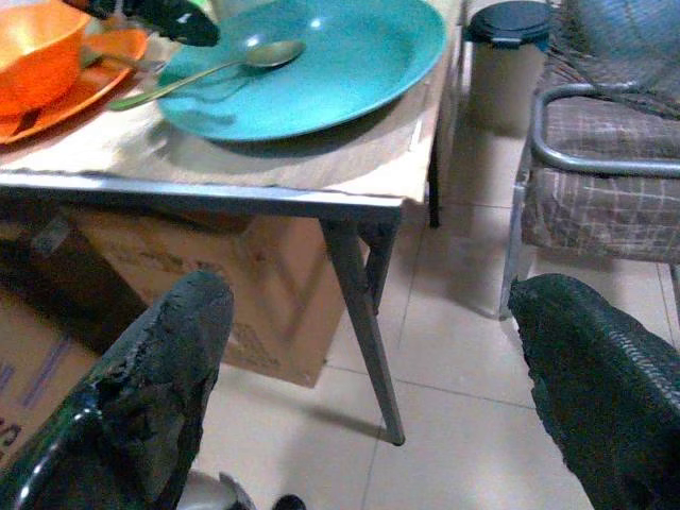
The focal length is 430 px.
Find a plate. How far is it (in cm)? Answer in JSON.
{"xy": [372, 48], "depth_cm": 35.7}
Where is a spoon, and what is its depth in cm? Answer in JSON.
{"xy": [277, 53], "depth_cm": 37.6}
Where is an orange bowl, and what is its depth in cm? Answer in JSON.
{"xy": [34, 69], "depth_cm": 37.8}
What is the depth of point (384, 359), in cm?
56.2
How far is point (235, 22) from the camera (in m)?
0.387
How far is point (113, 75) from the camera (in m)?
0.419
